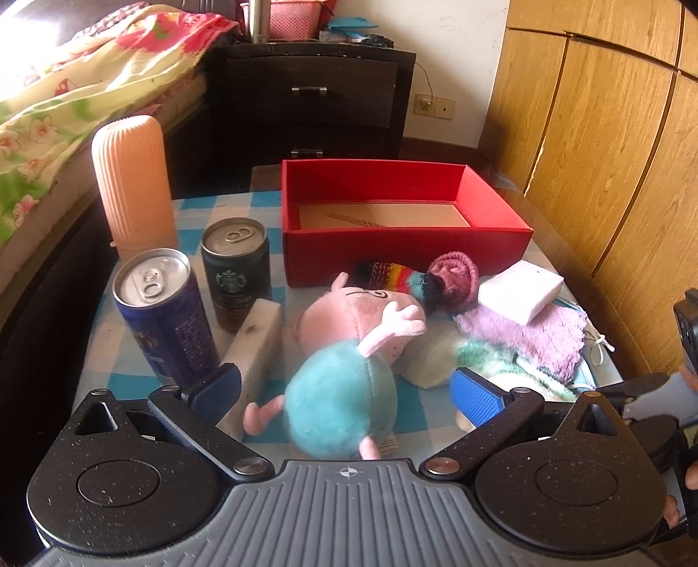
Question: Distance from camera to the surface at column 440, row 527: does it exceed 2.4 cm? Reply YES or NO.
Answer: YES

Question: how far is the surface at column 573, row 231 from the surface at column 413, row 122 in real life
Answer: 76.5 cm

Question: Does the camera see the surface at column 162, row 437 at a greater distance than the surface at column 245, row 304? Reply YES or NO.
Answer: NO

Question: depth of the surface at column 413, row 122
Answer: 115.8 cm

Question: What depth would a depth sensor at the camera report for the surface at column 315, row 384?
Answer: 18.5 cm

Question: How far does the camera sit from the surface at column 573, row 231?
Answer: 71.8 cm

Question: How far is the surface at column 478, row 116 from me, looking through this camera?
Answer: 113.1 cm

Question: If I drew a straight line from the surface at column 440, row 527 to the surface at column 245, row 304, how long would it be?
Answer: 23.5 cm

